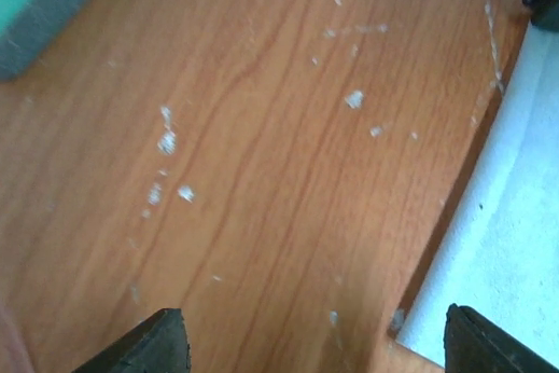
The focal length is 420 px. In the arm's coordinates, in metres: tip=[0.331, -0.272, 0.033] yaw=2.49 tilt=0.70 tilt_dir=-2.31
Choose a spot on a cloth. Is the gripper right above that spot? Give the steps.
Cloth: pixel (547, 249)
Going straight down, the gripper lands at: (308, 326)
Offset right in the picture ≈ 0.073 m
Offset up in the picture ≈ 0.022 m
Picture right, in the arm's axes = (cos(yaw), sin(yaw)) = (cos(2.49), sin(2.49)) = (-0.795, 0.606)
Picture up, in the arm's axes = (-sin(yaw), cos(yaw)) = (-0.606, -0.795)
Move = offset right * picture right + offset up * picture up = 0.073 * (-0.795, 0.606) + 0.022 * (-0.606, -0.795) = (-0.071, 0.027) m
Target = tip + move = (0.331, -0.272) + (-0.071, 0.027) = (0.260, -0.245) m
Length of the move = sqrt((-0.071)^2 + 0.027^2) = 0.076 m
Lined up (within 0.02 m)? 0.076 >= 0.02, so no
